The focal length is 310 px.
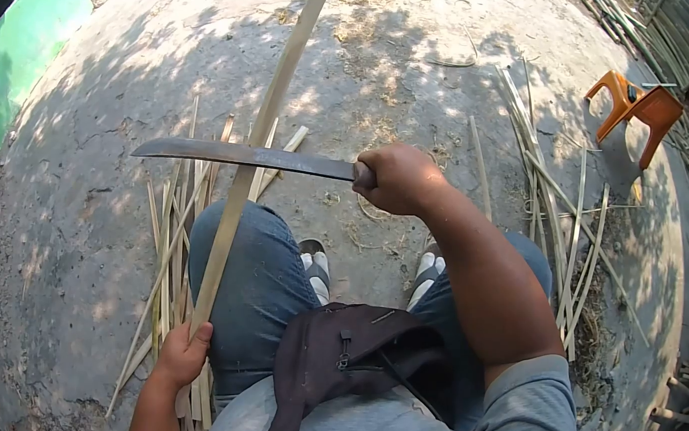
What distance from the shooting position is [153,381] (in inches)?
12.06

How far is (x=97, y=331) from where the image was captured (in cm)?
65.0

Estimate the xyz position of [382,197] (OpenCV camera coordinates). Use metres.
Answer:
(0.047, -0.022, 0.376)

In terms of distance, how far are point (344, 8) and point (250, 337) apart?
1357 mm

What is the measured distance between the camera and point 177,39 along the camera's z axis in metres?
1.115

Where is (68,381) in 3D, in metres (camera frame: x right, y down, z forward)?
(-0.889, 0.544, 0.589)

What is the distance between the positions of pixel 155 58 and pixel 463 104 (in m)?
1.293

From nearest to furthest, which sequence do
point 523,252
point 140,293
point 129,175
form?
point 523,252
point 140,293
point 129,175

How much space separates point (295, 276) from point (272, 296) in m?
0.048

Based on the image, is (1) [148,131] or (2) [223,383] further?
(1) [148,131]

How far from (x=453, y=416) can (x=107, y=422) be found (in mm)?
980

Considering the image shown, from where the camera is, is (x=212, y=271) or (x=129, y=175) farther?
(x=129, y=175)

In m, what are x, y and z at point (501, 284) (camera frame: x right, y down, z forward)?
(0.173, 0.070, 0.297)

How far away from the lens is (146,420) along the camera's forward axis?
0.904 ft

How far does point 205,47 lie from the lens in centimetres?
109.4

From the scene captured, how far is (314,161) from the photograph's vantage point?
14.98 inches

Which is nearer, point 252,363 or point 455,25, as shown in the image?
point 252,363

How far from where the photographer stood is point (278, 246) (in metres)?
0.423

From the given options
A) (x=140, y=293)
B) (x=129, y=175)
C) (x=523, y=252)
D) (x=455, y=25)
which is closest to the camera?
(x=523, y=252)

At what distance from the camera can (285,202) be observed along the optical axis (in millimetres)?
830

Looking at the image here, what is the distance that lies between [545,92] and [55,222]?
1977 mm

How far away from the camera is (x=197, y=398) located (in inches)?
24.24

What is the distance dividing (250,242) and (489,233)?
0.298 m
